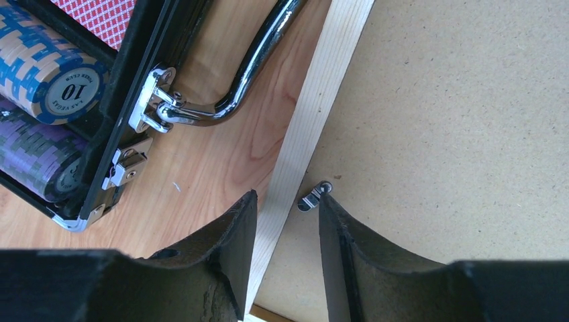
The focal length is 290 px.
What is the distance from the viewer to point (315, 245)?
0.18 m

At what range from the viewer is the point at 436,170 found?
143 mm

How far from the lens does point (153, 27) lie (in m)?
0.11

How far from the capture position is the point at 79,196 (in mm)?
154

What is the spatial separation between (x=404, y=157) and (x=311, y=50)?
2.71 inches

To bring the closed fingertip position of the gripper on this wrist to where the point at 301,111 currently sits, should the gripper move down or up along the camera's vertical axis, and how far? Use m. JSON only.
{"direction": "up", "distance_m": 0.043}

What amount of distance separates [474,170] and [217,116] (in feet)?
0.42

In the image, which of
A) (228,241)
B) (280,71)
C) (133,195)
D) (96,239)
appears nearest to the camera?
(228,241)

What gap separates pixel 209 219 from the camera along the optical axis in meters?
0.19

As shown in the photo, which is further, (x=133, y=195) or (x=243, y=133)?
(x=133, y=195)

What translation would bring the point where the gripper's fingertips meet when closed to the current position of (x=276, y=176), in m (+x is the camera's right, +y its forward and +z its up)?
(-0.006, 0.010, 0.011)

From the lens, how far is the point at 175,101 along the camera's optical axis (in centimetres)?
12.4

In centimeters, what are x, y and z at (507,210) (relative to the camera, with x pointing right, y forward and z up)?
(10.9, 14.3, -2.4)

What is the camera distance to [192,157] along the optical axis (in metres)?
0.17

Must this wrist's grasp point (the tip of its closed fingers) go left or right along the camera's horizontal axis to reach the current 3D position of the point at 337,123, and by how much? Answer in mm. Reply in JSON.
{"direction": "right", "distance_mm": 25}

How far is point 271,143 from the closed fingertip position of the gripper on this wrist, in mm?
31

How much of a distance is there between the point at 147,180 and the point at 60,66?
3.27 inches

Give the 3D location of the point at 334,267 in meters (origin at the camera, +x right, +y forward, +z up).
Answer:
(0.015, 0.097, -0.035)

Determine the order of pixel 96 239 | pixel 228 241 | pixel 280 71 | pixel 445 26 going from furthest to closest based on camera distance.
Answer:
pixel 96 239
pixel 280 71
pixel 445 26
pixel 228 241

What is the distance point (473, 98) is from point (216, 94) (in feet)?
0.40

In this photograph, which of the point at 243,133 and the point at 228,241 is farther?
the point at 243,133

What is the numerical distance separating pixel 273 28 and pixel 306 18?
0.055 feet

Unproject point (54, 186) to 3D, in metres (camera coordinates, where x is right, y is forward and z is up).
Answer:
(-0.120, 0.147, -0.011)

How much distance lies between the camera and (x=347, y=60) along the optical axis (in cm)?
12.9

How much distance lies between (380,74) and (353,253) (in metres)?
0.09

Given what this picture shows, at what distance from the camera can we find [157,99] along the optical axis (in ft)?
0.42

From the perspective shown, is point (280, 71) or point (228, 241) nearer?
point (228, 241)
